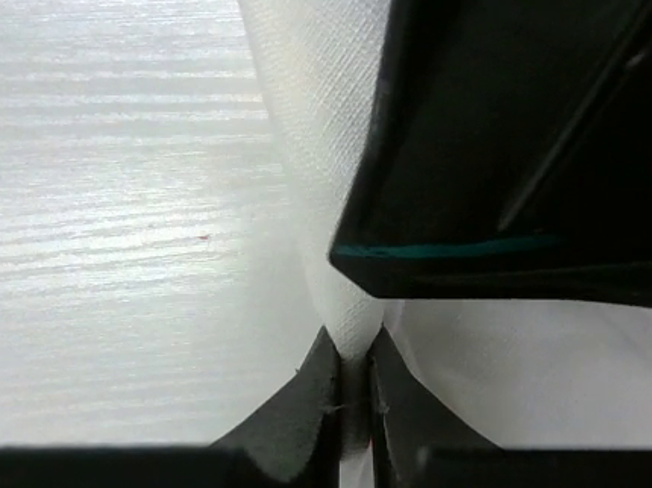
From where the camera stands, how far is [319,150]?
0.135m

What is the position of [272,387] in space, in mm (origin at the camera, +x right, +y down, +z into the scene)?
(-14, 39, 160)

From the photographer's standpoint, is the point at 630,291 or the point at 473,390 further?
the point at 473,390

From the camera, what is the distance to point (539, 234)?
7.7 centimetres

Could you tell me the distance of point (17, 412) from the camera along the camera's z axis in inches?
6.33

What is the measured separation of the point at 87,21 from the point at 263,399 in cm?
10.3

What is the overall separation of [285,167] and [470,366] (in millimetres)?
73

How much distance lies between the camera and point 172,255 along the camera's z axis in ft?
0.499

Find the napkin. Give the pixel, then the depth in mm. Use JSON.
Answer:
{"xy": [313, 64], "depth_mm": 131}

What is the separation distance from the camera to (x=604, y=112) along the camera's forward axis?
65 mm

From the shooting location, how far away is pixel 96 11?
0.139m

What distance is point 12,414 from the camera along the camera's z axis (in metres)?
0.161

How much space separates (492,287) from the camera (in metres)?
0.085

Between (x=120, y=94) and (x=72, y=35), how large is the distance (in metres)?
0.016

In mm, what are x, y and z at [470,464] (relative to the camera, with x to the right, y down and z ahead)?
(9, 14, 37)

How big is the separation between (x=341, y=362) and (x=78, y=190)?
0.077m

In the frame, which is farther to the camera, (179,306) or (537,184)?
(179,306)

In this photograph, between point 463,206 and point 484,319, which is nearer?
point 463,206
